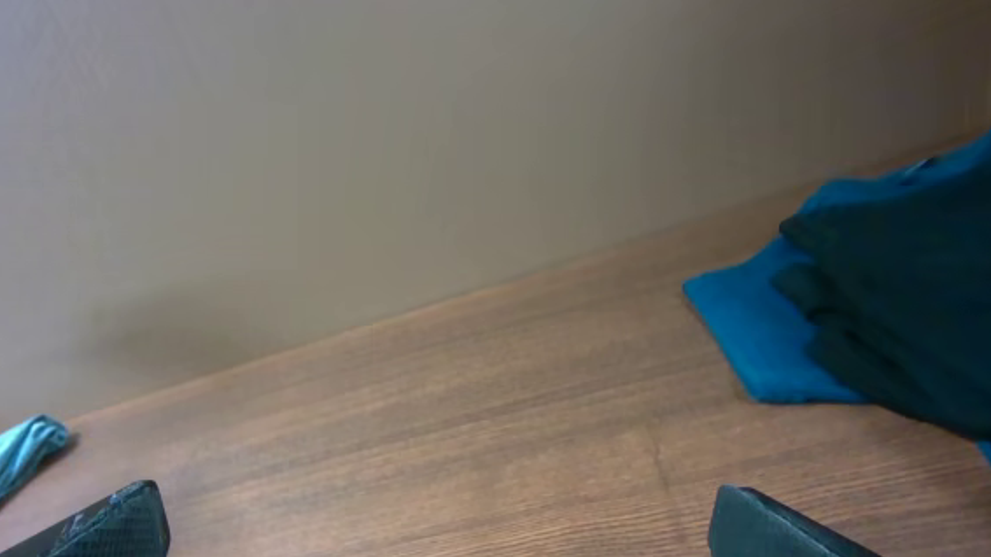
Question: How much do the fingers need to go left or right to get in line with the black garment seen at (906, 289) in inches? Use signs: + is right.
Answer: +9.9

